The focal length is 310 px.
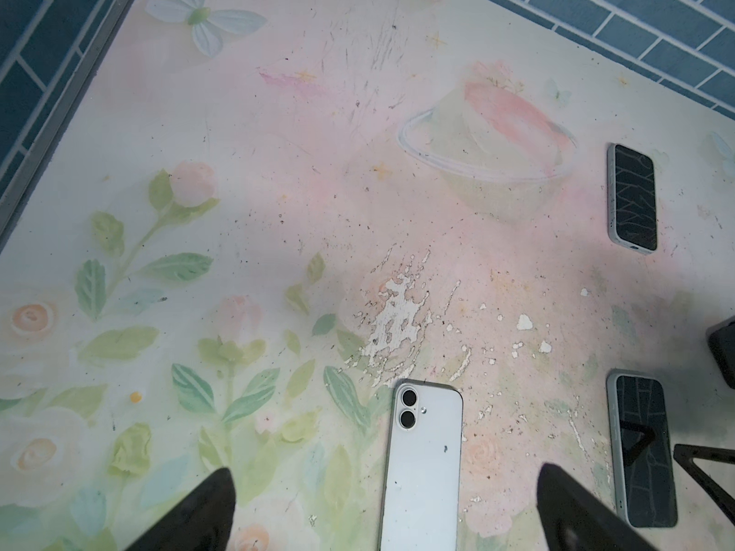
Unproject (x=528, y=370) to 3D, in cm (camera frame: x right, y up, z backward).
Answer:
(18.0, -10.0, -32.6)

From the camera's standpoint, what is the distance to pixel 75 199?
0.966ft

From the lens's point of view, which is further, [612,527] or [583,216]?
[583,216]

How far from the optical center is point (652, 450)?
0.316 metres

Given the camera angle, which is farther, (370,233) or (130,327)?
(370,233)

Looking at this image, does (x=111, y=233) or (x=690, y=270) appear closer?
(x=111, y=233)

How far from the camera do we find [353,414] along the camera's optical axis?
28.1 centimetres

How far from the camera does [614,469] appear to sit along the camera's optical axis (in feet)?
1.011

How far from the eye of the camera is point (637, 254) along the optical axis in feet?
1.339

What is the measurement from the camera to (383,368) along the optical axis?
29.8 centimetres

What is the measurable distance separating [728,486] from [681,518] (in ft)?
0.285

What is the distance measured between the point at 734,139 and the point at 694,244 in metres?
0.263

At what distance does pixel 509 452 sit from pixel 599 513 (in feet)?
0.908

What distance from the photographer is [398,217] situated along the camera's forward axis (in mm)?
351

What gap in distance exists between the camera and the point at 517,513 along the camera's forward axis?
28.0cm

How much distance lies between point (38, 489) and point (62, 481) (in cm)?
1.5

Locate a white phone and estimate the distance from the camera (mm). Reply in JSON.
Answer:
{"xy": [422, 457], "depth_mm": 274}

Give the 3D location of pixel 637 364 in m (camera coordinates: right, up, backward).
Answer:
(0.336, -0.103, -0.357)
